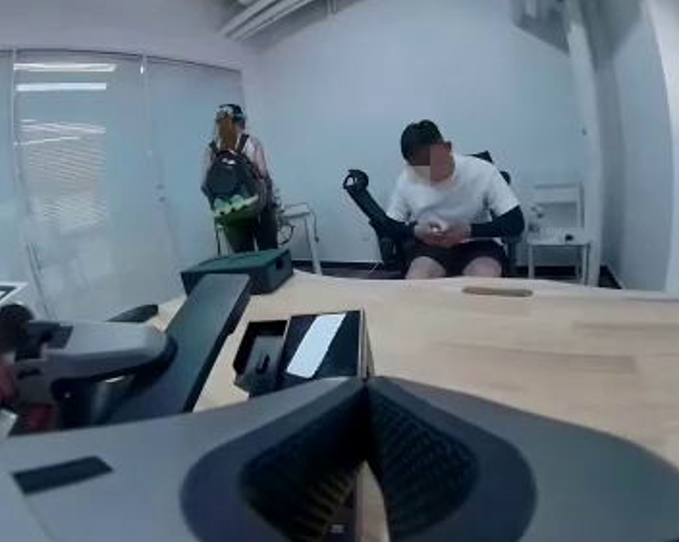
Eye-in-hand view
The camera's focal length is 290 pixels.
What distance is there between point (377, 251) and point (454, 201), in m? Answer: about 1.578 m
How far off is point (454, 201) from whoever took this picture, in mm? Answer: about 1185 mm
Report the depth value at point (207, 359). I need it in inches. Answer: about 6.9 in
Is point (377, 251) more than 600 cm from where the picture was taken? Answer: no
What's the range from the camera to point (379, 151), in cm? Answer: about 238.5 cm
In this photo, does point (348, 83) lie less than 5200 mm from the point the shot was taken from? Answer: yes
